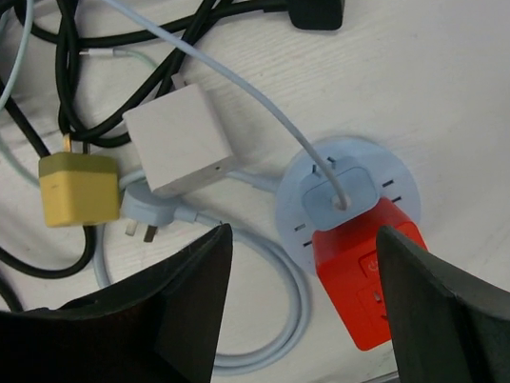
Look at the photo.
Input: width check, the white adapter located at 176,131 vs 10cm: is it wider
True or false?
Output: false
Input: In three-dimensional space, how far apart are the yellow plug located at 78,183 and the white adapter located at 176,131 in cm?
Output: 6.9cm
